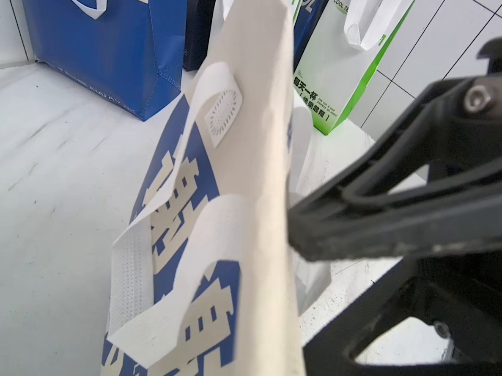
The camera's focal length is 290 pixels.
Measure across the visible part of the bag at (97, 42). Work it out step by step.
Physical span ≈ 21.0 cm
Edges: (32, 42), (183, 42)
Span in the image = 183 − 32 = 151 px
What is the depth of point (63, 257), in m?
0.285
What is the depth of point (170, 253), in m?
0.139
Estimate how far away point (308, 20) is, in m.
0.500
